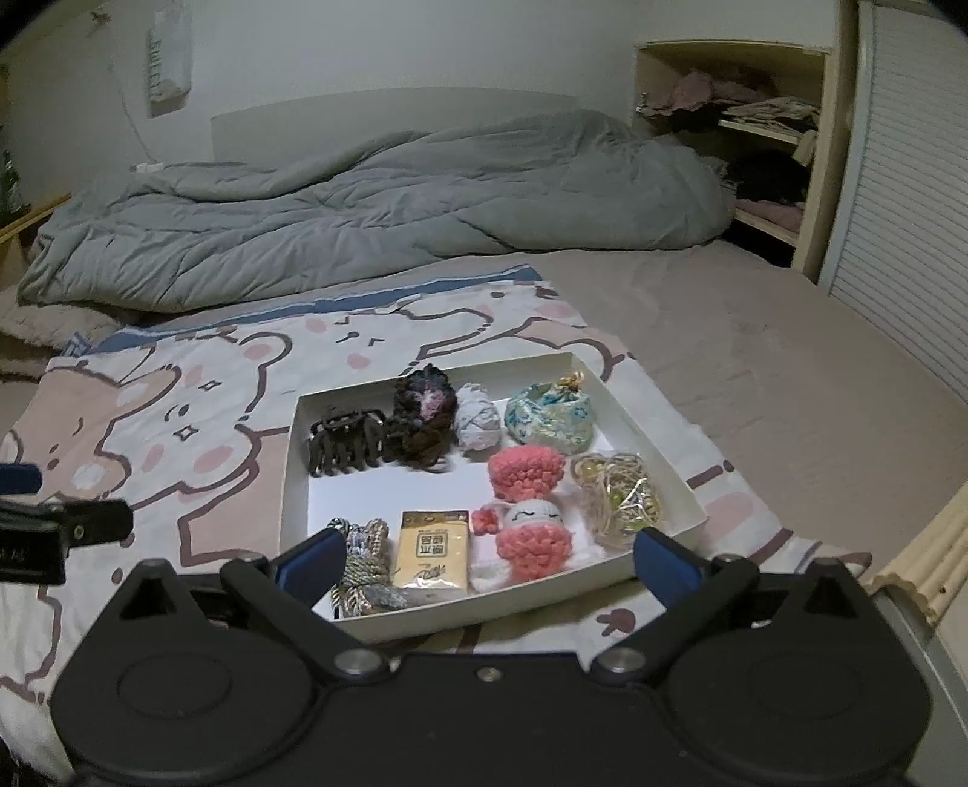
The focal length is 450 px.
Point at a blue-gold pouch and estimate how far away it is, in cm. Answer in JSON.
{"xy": [551, 418], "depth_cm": 44.0}
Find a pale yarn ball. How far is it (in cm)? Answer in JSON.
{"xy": [478, 418], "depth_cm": 42.4}
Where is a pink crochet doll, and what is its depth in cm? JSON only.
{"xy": [533, 521], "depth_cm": 31.2}
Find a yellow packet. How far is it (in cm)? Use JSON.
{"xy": [433, 548], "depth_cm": 32.0}
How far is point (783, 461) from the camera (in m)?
0.44
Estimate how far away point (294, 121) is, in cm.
100.7
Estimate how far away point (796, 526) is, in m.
0.36
